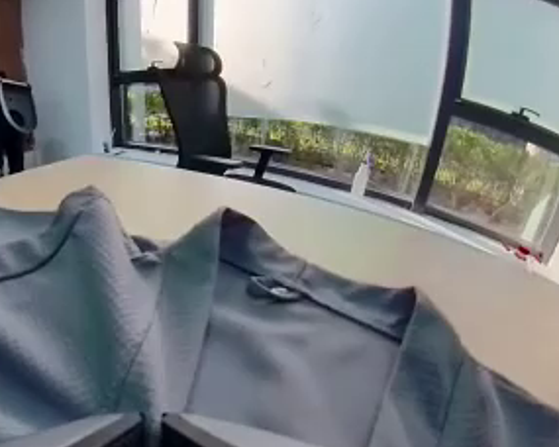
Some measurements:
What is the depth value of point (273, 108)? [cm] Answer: 209.9 centimetres
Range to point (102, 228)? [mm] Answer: 170 millimetres
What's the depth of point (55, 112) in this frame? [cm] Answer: 223.9 centimetres
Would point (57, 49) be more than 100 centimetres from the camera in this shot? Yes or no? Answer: yes
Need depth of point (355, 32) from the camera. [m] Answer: 1.794 metres
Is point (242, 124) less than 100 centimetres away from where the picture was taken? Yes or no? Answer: no
